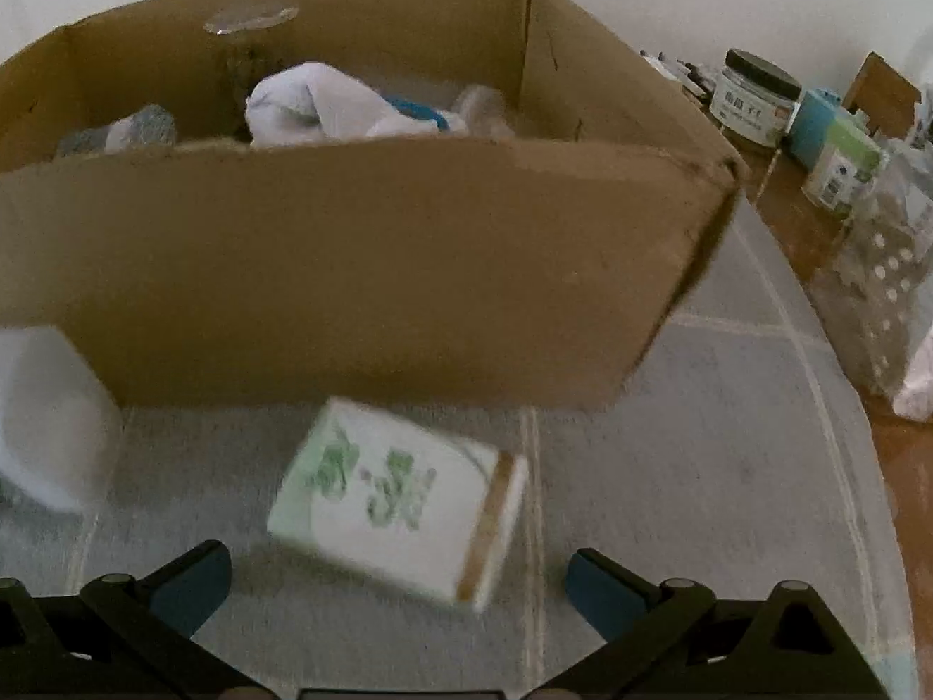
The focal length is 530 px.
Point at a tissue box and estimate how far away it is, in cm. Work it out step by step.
Pixel: (417, 508)
Endpoints: (291, 465), (510, 538)
Size in pixels = √((510 - 291)² + (538 - 465)²) = 231 px
Real size ≈ 6.3 cm
Depth = focal length × real size / size in pixels = 530 × 6.3 / 231 = 14.5 cm
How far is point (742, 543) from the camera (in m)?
0.150
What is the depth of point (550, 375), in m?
0.159
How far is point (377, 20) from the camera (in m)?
0.222
